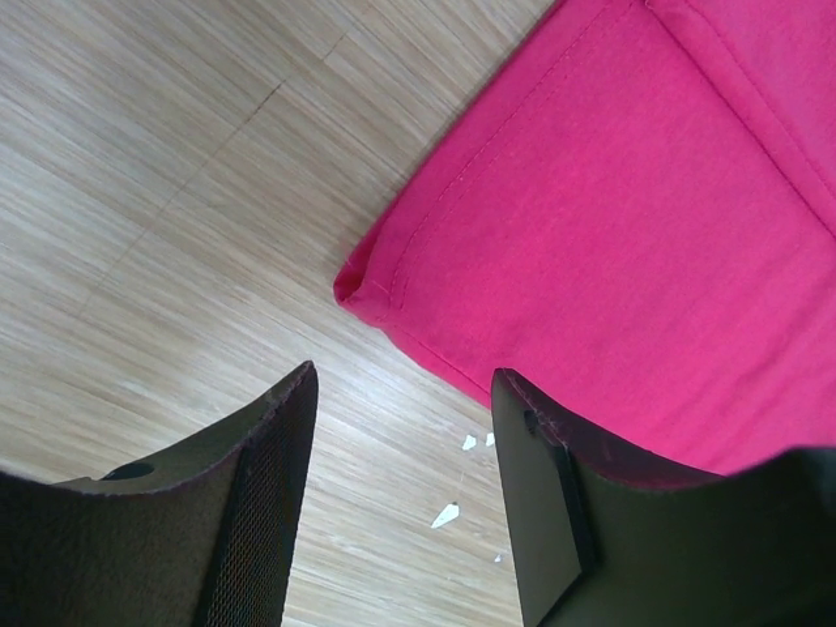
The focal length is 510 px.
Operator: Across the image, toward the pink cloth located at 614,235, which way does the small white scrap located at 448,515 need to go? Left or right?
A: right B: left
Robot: A
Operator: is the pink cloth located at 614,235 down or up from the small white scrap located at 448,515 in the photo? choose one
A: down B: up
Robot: B
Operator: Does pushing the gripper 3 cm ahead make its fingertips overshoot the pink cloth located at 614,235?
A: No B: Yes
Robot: A
